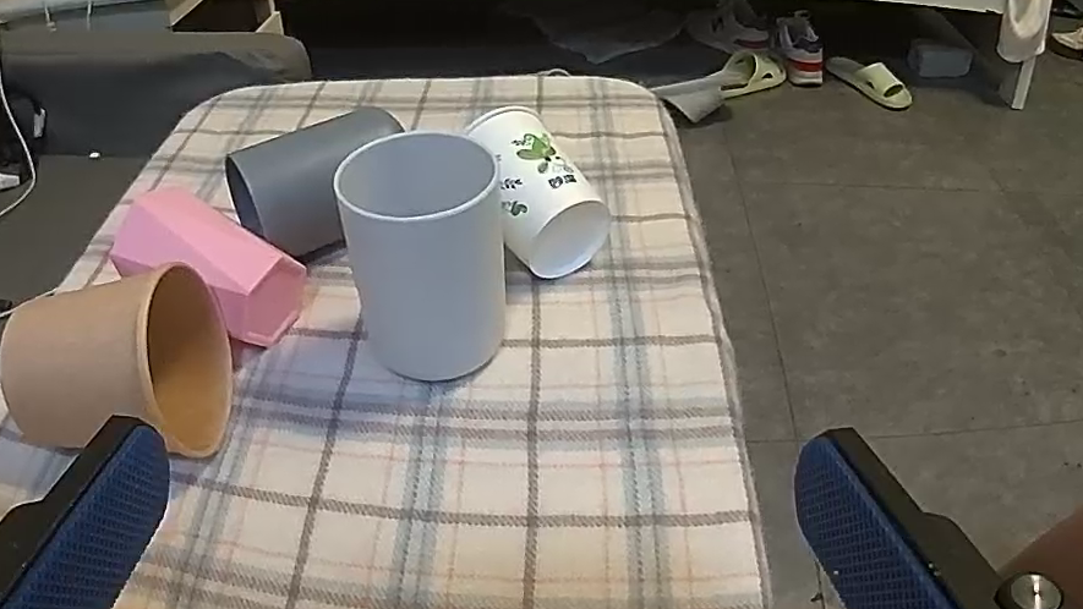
### If x increases rightward in the image, is the image x of the pale grey cup at x=414, y=196 minus the image x of the pink cup at x=251, y=278 negative or positive?
(a) negative
(b) positive
(b)

### As the camera sees it, on which side, left or right, is the tan cup at x=135, y=345 free to be touched without a sideways swipe also catching the pale grey cup at x=414, y=196?
(a) right
(b) left
(b)

